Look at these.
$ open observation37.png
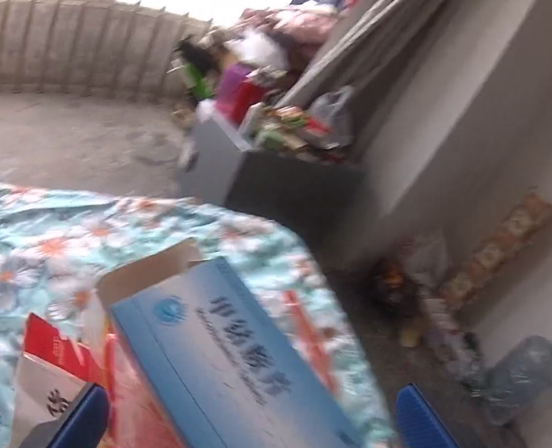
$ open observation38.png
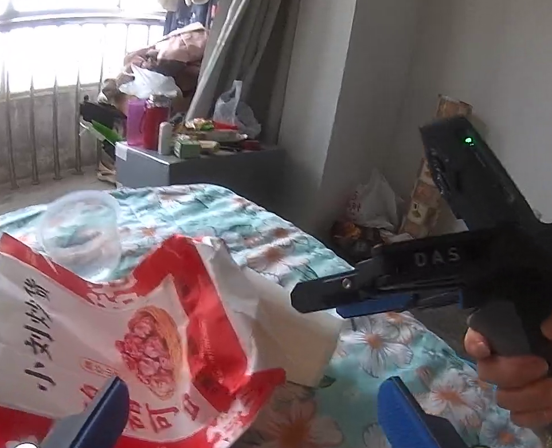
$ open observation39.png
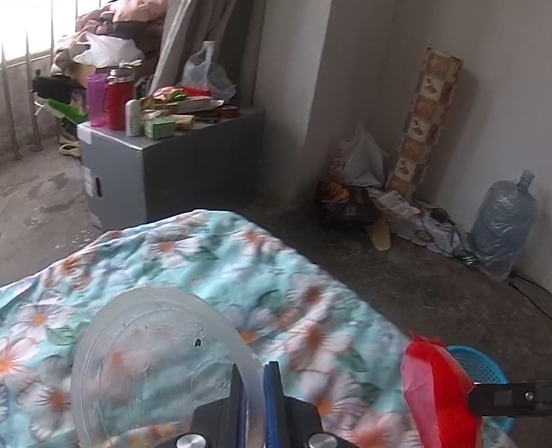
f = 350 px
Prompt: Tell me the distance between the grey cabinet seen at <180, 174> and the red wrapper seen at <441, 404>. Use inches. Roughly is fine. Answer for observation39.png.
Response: approx. 38 in

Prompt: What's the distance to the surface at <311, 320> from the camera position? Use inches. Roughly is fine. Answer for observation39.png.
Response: approx. 13 in

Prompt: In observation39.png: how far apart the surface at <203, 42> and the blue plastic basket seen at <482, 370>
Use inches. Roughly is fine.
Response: approx. 50 in

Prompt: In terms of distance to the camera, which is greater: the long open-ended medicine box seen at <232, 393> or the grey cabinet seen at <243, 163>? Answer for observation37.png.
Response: the grey cabinet

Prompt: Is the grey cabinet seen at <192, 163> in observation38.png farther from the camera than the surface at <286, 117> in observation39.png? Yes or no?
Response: no

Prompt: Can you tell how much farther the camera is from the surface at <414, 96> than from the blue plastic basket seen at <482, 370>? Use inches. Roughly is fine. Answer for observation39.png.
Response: approx. 28 in

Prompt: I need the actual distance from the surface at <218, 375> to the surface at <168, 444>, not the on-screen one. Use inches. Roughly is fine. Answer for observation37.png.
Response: approx. 2 in

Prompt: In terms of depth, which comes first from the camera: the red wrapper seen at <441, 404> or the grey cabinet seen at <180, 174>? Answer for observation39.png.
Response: the red wrapper

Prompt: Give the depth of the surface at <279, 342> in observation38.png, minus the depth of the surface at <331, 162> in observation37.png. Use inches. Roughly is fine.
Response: -38 in

